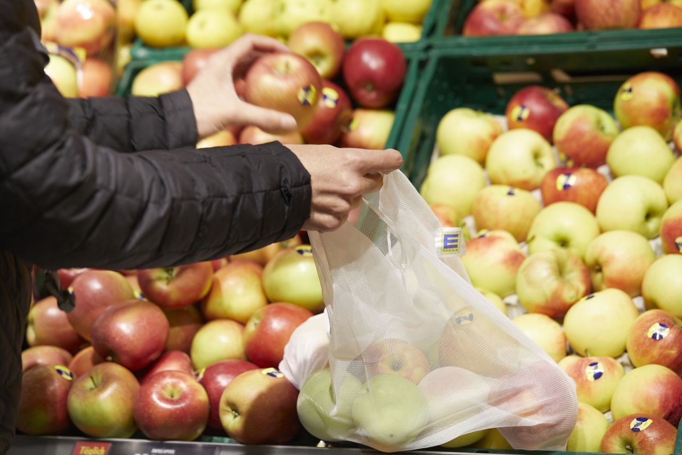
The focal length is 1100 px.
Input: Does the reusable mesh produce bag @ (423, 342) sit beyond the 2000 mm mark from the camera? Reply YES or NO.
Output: NO
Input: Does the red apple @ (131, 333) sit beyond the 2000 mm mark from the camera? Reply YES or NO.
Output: NO
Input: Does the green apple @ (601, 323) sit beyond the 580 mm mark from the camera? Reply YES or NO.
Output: YES
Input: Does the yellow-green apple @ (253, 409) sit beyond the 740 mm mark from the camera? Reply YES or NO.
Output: YES
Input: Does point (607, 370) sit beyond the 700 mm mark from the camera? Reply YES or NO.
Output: YES
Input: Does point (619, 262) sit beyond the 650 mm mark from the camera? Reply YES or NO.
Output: YES
